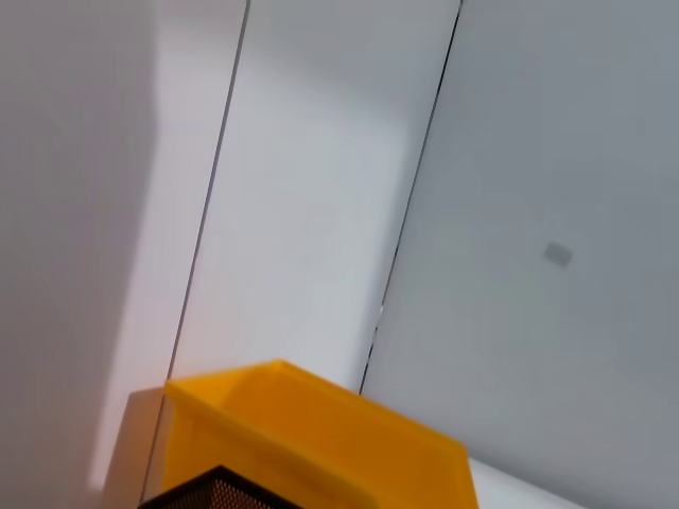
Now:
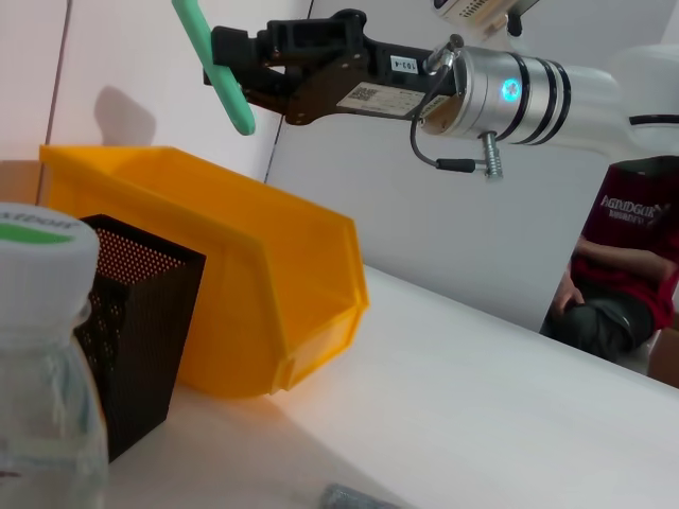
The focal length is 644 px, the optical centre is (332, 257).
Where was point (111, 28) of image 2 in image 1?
[234, 259]
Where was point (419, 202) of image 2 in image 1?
[530, 394]
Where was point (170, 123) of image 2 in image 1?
[281, 330]
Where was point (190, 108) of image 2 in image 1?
[300, 313]
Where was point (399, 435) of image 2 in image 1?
out of view
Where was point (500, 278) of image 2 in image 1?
[626, 483]
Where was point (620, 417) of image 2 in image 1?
out of view
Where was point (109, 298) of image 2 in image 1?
out of view
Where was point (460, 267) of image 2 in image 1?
[580, 468]
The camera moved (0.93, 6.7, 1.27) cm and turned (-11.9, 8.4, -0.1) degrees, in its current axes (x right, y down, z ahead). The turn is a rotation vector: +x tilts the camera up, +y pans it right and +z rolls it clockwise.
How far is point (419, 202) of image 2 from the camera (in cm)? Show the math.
Same point in image 1: (530, 394)
Lens distortion: small
Without the rotation = (530, 394) rotated by (11.9, -8.4, 0.1) degrees = (427, 256)
Shift in y = 256 - 202 = 54 px
Pixels from centre = 256 - 257 = -1 px
Depth = (focal length × move down - pixels from centre × move ahead) / shift = (644 × 6.7 - (-1) × 1.27) / 54 = (4314.8 - (-1.27)) / 54 = 4316.07 / 54 = 79.9 cm
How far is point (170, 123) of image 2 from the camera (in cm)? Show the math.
Same point in image 1: (281, 330)
Lens distortion: small
Without the rotation = (281, 330) rotated by (11.9, -8.4, 0.1) degrees = (184, 195)
Shift in y = 195 - 123 = 72 px
Pixels from centre = 195 - 257 = -62 px
Depth = (focal length × move down - pixels from centre × move ahead) / shift = (644 × 6.7 - (-62) × 1.27) / 72 = (4314.8 - (-78.74)) / 72 = 4393.54 / 72 = 61.0 cm
